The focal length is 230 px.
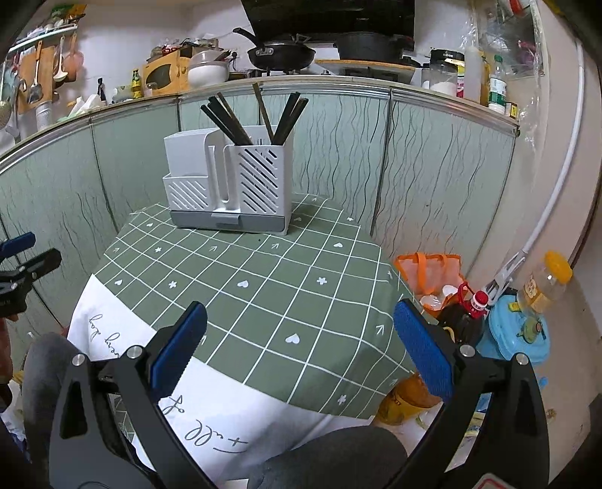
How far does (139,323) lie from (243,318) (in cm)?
14.8

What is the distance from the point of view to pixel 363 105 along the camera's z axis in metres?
0.60

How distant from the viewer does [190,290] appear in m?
0.30

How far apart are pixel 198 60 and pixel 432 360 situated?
114.7cm

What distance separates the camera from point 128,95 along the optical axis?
0.91m

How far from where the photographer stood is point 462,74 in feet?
1.53

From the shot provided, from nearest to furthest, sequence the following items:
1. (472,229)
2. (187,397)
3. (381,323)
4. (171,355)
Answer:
(171,355) < (187,397) < (381,323) < (472,229)

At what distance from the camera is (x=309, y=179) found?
81.1 centimetres

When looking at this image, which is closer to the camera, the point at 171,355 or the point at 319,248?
the point at 171,355

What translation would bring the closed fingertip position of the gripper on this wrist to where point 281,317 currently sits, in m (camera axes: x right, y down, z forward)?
(-0.022, 0.057, 0.142)

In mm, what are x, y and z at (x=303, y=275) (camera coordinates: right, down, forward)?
(7, 50, 333)

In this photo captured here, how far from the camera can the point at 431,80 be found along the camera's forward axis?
534 millimetres

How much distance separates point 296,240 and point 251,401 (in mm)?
278

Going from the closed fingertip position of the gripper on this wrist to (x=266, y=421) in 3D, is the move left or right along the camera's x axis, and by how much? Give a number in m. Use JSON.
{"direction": "left", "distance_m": 0.032}

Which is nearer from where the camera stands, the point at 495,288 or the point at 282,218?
the point at 282,218

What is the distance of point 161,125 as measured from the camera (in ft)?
2.62

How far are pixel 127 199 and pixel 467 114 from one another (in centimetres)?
125.8

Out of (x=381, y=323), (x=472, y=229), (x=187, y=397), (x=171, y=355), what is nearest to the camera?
(x=171, y=355)

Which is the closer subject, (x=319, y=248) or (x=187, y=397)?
(x=187, y=397)

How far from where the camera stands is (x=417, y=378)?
1.200ft

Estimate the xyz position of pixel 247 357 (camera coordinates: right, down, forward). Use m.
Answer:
(-0.055, 0.127, 0.223)

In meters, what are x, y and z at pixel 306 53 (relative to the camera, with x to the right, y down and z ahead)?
(0.033, -0.845, 0.796)

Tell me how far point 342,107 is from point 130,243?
68.8cm

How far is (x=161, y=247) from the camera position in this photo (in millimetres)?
376

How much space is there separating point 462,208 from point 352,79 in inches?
21.45

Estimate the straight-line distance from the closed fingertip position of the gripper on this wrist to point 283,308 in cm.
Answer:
16.3

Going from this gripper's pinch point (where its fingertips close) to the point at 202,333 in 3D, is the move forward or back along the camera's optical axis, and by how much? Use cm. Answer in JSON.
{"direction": "back", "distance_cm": 2.9}
